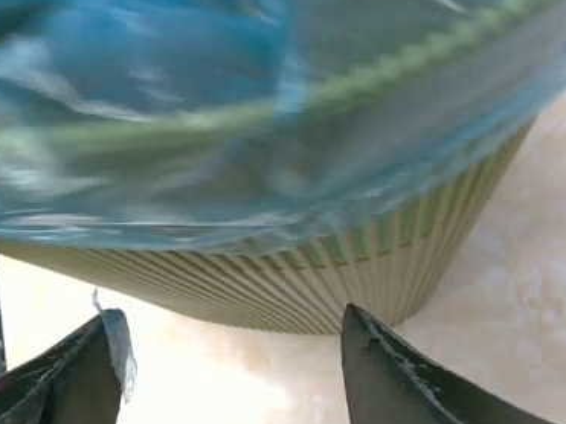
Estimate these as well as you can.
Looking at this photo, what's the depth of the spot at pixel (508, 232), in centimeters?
36.0 centimeters.
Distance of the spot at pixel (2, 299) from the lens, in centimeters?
40.4 centimeters.
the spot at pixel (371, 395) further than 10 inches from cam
No.
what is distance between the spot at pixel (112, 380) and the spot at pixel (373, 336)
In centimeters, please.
5.7 centimeters.
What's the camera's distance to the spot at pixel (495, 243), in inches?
14.1 inches.
